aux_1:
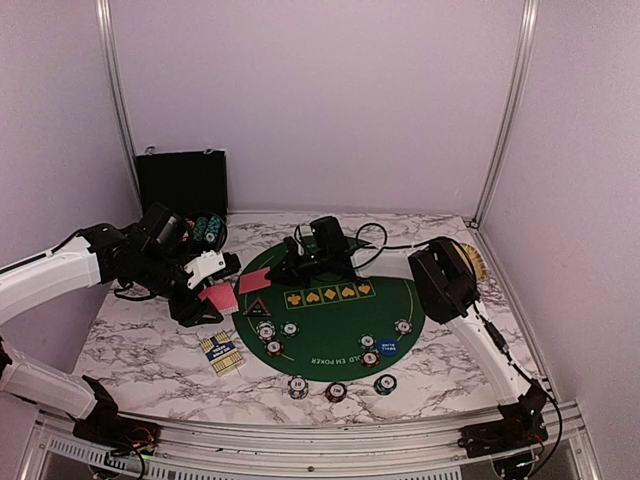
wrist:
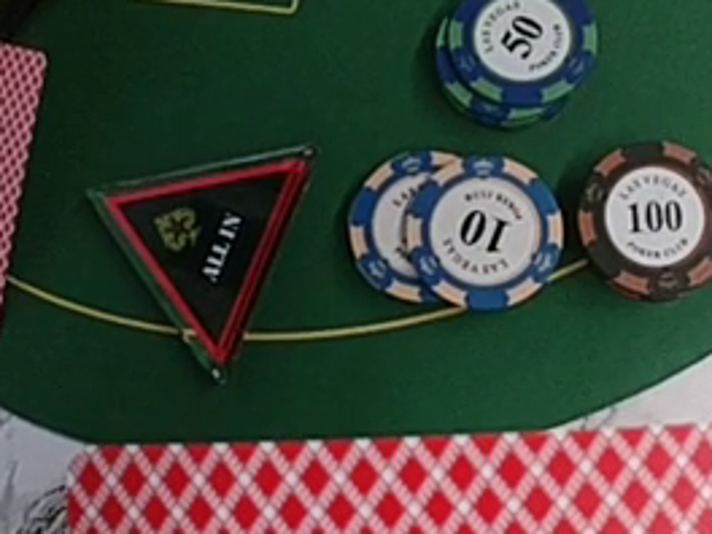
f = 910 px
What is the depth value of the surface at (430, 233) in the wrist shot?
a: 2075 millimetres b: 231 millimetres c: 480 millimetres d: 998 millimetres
b
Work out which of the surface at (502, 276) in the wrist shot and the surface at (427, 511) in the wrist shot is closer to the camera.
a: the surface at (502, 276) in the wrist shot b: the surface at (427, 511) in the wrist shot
b
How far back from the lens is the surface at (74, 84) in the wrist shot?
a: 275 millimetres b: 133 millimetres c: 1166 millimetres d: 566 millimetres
a
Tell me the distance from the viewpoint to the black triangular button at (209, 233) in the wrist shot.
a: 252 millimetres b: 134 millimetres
a
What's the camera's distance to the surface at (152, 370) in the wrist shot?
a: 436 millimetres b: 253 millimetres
b
